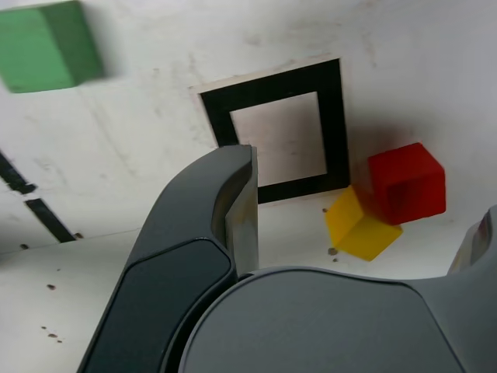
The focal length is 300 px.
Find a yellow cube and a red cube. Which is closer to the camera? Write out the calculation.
Yellow cube: at (359, 231), depth ≈ 23.2 cm
Red cube: at (408, 178), depth ≈ 20.7 cm
Depths: 20.7 < 23.2
Closer to the camera: red cube
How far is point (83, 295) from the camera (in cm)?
35.5
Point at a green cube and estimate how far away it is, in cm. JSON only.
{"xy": [47, 46], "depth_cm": 15.8}
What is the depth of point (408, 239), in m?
0.28
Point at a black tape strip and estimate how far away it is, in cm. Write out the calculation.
Position in the image: (36, 206)
Opposite edges: (32, 199), (67, 241)
Apparent size = √((67 − 32)² + (241 − 199)²) = 55 px
Physical size ≈ 5.2 cm
Distance = focal length × physical size ÷ apparent size = 300 × 5.2 ÷ 55 = 28.4 cm
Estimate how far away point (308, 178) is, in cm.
24.7
